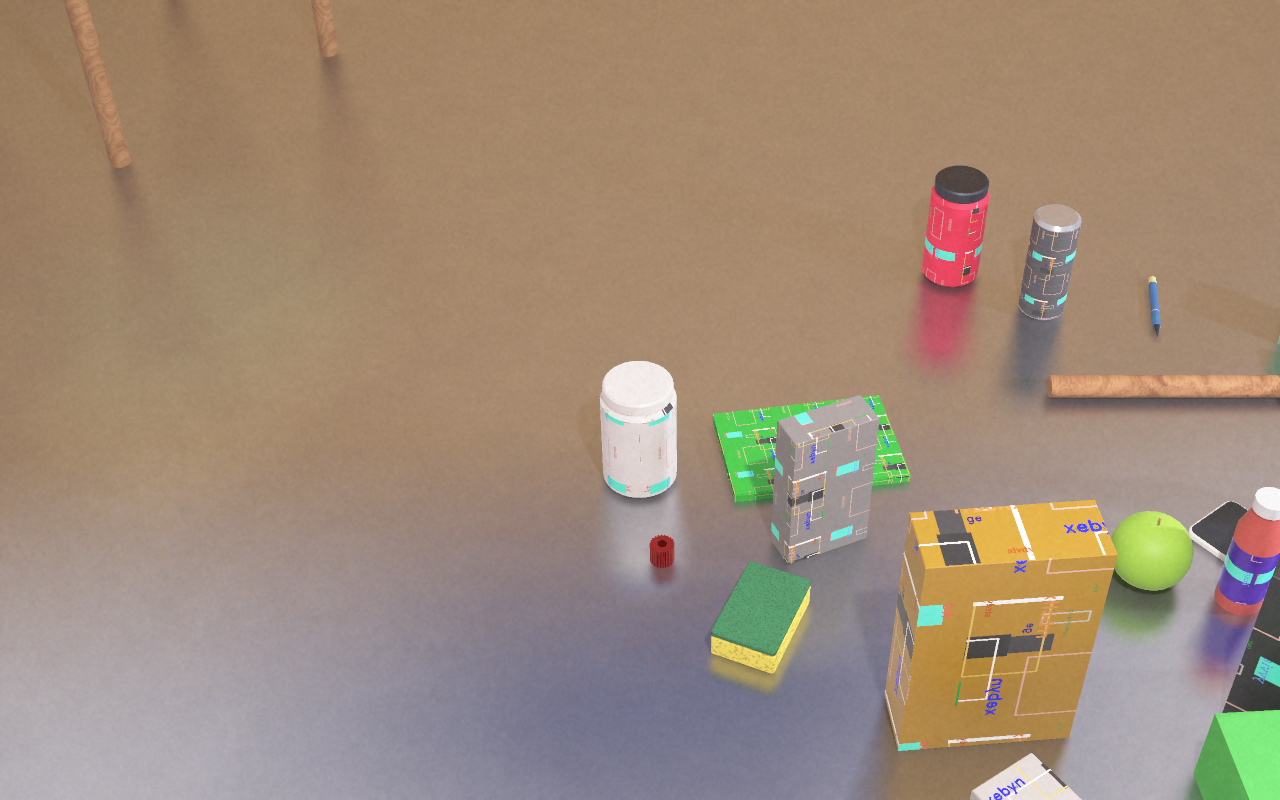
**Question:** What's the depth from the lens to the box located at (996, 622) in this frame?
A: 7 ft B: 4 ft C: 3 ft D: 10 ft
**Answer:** B: 4 ft

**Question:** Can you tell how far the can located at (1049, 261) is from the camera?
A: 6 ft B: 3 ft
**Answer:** A: 6 ft

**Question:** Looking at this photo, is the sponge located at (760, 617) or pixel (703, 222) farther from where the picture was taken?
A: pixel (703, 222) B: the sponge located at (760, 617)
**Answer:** A: pixel (703, 222)

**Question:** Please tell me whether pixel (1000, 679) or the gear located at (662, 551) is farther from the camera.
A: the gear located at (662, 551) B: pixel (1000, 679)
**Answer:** A: the gear located at (662, 551)

